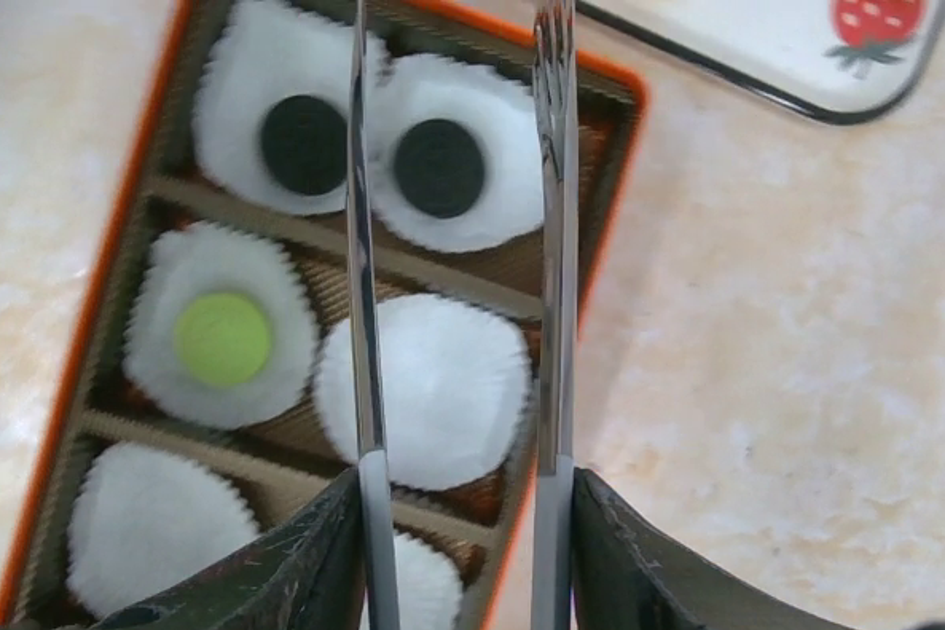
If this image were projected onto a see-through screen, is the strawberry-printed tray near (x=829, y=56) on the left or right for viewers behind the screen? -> left
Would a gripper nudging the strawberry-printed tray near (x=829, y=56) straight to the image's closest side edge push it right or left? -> right
